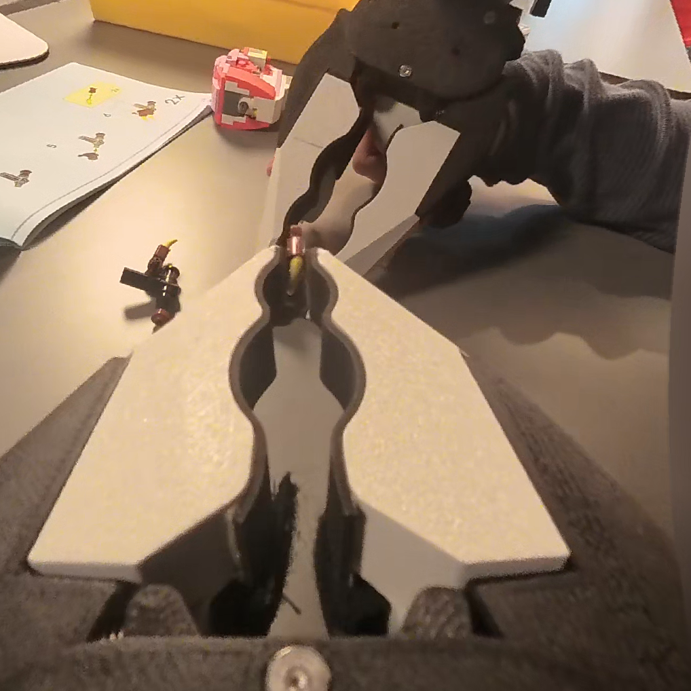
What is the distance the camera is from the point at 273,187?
0.784ft

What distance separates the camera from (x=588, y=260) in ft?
1.03

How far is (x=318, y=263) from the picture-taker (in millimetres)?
124

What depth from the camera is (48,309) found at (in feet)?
0.72

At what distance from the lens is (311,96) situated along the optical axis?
24.0 centimetres

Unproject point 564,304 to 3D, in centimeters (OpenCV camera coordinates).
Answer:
(10.9, -2.2, 28.4)

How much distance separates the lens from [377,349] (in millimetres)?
100

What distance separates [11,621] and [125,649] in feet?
0.05

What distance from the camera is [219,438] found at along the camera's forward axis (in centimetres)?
8.0

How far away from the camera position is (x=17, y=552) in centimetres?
6.4

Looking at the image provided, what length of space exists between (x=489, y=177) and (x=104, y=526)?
0.943ft

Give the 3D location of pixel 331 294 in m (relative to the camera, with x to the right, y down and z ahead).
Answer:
(-0.003, -0.012, 0.117)

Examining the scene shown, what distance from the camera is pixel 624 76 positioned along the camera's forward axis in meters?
0.53

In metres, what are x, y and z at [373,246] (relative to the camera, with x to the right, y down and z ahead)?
(0.011, -0.043, 0.231)
